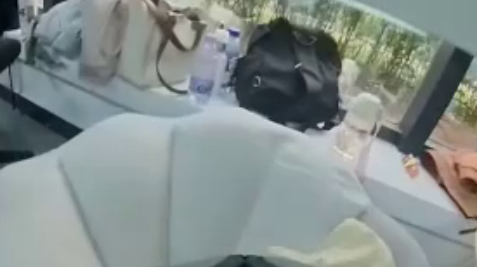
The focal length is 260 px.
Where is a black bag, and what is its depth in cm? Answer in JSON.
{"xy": [285, 73], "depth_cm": 74.3}
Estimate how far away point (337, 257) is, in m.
0.435
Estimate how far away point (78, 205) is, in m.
0.442
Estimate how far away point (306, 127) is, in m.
0.766
